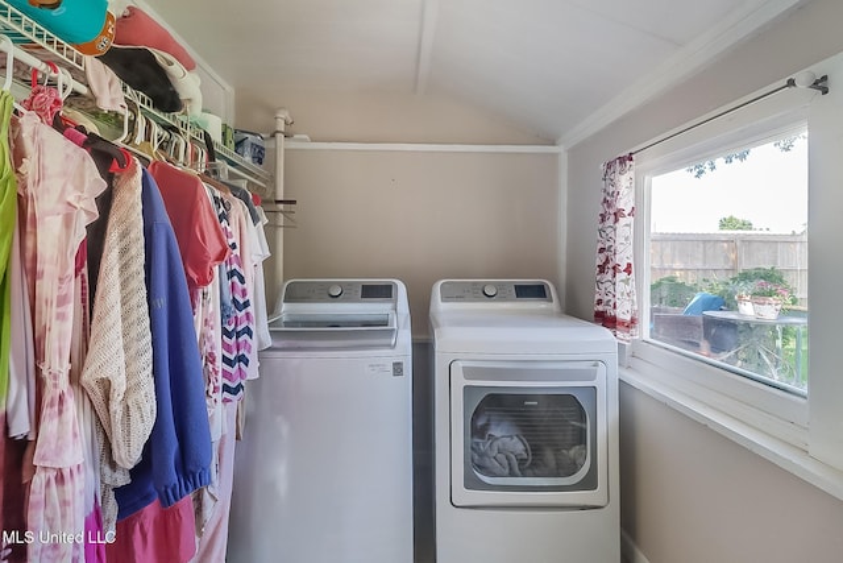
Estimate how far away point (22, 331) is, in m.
0.665
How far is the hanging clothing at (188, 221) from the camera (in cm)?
105.4
